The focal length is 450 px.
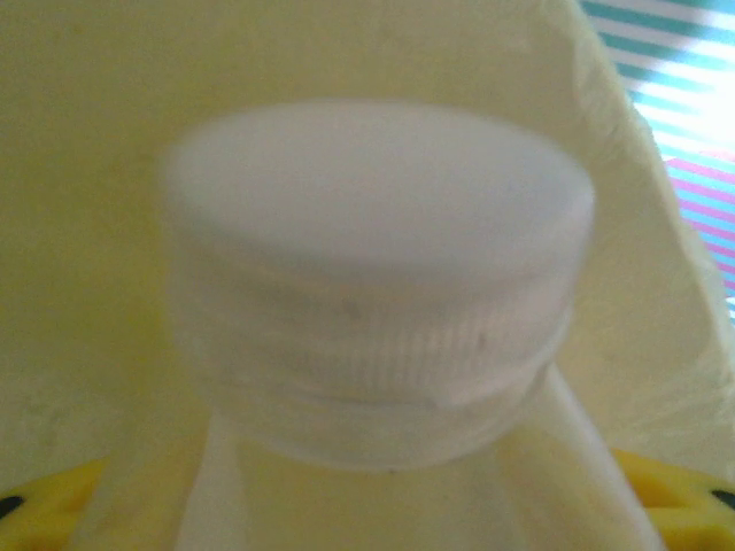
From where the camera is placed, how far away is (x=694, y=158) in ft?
0.602

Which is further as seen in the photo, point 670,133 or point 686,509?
point 670,133

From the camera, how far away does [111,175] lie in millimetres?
67

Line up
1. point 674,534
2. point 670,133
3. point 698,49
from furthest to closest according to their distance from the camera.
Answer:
point 670,133 > point 698,49 > point 674,534

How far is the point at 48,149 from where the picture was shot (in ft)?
0.211

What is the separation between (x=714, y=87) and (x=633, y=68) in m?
0.029

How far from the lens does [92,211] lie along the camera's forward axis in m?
0.069

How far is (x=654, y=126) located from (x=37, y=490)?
222 millimetres

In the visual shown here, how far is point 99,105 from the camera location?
62mm

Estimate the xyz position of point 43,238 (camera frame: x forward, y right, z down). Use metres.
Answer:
(0.071, -0.050, -0.006)

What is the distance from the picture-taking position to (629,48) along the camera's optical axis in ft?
0.542

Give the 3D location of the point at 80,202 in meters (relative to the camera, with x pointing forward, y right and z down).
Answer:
(0.069, -0.043, -0.011)

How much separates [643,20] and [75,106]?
0.182 metres

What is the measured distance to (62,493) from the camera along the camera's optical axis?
63mm

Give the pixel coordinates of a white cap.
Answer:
(379, 287)

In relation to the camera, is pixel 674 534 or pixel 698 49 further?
pixel 698 49

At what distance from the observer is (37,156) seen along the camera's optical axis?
0.212 feet
